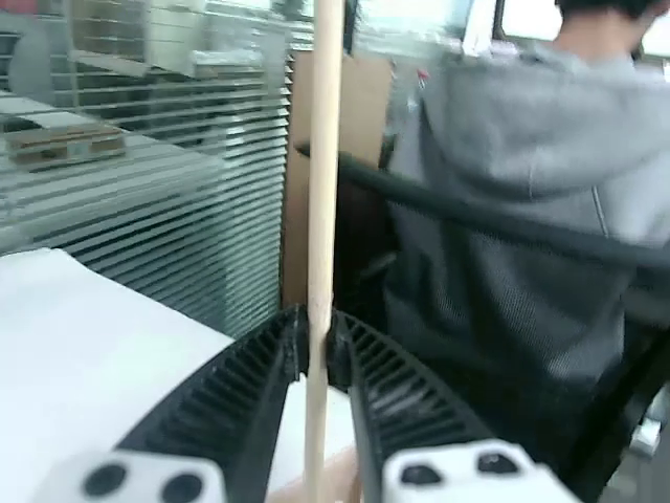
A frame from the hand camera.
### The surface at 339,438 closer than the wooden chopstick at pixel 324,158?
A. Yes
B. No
B

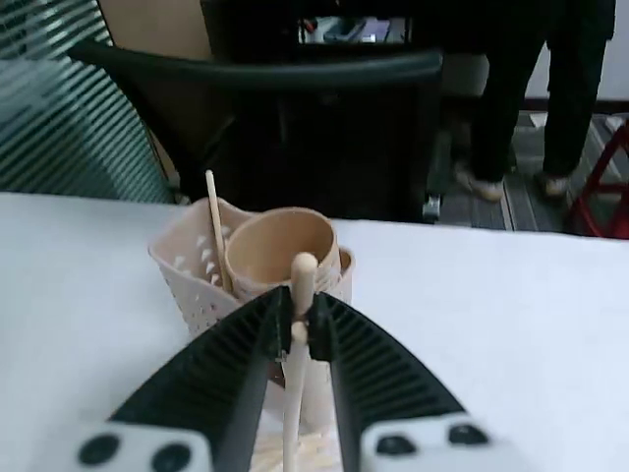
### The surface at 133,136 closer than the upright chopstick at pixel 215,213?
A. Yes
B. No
B

